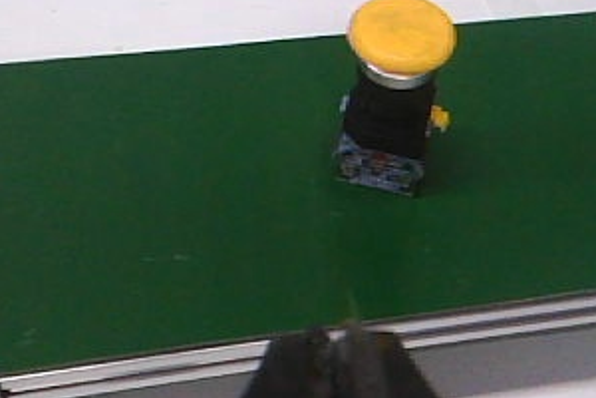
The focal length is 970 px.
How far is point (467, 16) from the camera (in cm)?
55.6
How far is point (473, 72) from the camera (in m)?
0.428
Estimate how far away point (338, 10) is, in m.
0.551
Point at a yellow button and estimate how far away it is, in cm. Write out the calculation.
Position in the image: (398, 32)
Edges: (348, 34), (455, 34)
Size in pixels = 455 - 348 = 107 px
Actual size ≈ 3.7 cm
Depth = focal length × actual size / size in pixels = 970 × 3.7 / 107 = 33.5 cm
